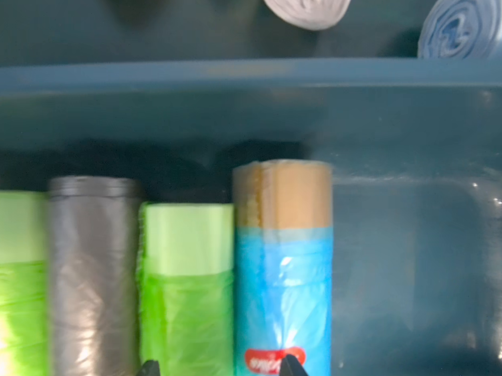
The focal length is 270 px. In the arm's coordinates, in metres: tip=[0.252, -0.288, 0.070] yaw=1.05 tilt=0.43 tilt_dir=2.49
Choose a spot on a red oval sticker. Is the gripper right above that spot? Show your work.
Red oval sticker: pixel (262, 361)
Spot straight below the gripper: (215, 341)
Error right in the image ≈ 0.019 m
Error up in the image ≈ -0.007 m
Image right, in the arm's axes = (cos(yaw), sin(yaw)) = (cos(1.05), sin(1.05)) = (0.498, 0.867)
Image up, in the arm's axes = (-sin(yaw), cos(yaw)) = (-0.867, 0.498)
Move = error right × image right + error up × image up = 0.019 × (0.498, 0.867) + (-0.007) × (-0.867, 0.498) = (0.016, 0.013) m
Target = tip + move = (0.252, -0.288) + (0.016, 0.013) = (0.268, -0.275) m
Length of the move = √(0.016² + 0.013²) = 0.021 m
Lined up (within 0.02 m)? 0.021 ≥ 0.02, so no
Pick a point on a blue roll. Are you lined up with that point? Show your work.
Blue roll: pixel (283, 260)
Spot straight below the gripper: (215, 341)
Error right in the image ≈ 0.027 m
Error up in the image ≈ 0.031 m
Image right, in the arm's axes = (cos(yaw), sin(yaw)) = (cos(1.05), sin(1.05)) = (0.498, 0.867)
Image up, in the arm's axes = (-sin(yaw), cos(yaw)) = (-0.867, 0.498)
Move = error right × image right + error up × image up = 0.027 × (0.498, 0.867) + 0.031 × (-0.867, 0.498) = (-0.013, 0.039) m
Target = tip + move = (0.252, -0.288) + (-0.013, 0.039) = (0.239, -0.249) m
Length of the move = √((-0.013)² + 0.039²) = 0.041 m
Lined up (within 0.02 m)? 0.041 ≥ 0.02, so no
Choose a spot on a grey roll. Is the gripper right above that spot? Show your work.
Grey roll: pixel (94, 205)
Spot straight below the gripper: (215, 341)
Error right in the image ≈ -0.047 m
Error up in the image ≈ 0.052 m
Image right, in the arm's axes = (cos(yaw), sin(yaw)) = (cos(1.05), sin(1.05)) = (0.498, 0.867)
Image up, in the arm's axes = (-sin(yaw), cos(yaw)) = (-0.867, 0.498)
Move = error right × image right + error up × image up = -0.047 × (0.498, 0.867) + 0.052 × (-0.867, 0.498) = (-0.068, -0.015) m
Target = tip + move = (0.252, -0.288) + (-0.068, -0.015) = (0.184, -0.303) m
Length of the move = √((-0.068)² + (-0.015)²) = 0.070 m
Lined up (within 0.02 m)? 0.070 ≥ 0.02, so no
